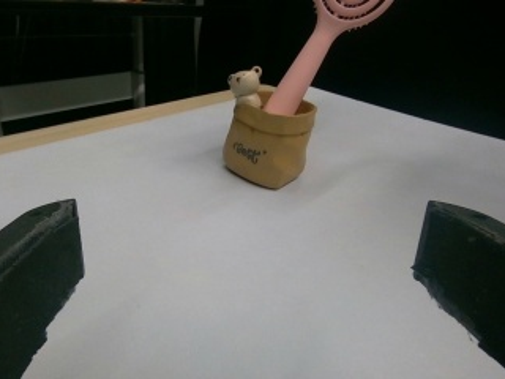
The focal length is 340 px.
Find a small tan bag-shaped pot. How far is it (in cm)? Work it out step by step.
Position in the image: (267, 138)
Edges: (230, 132), (305, 148)
Size in the image = √((305 − 230)² + (148 − 132)²) = 77 px
True size ≈ 7.5 cm
Distance = focal length × true size ÷ size in the image = 340 × 7.5 ÷ 77 = 33.1 cm
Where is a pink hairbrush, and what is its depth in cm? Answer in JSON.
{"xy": [340, 19], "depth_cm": 31.8}
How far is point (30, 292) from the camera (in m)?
0.068
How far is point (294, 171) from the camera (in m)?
0.340
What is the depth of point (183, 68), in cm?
212.2
